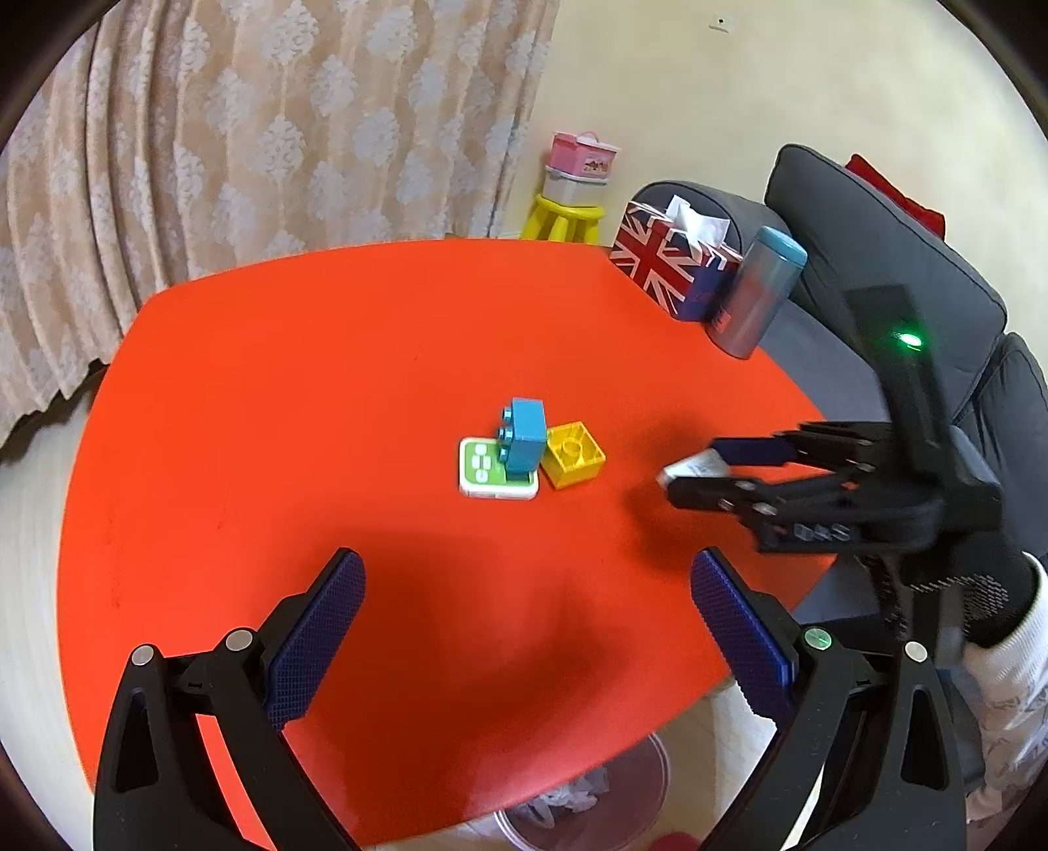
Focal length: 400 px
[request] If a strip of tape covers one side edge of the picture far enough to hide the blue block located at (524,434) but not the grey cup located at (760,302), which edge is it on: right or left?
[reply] left
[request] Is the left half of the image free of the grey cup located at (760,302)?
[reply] yes
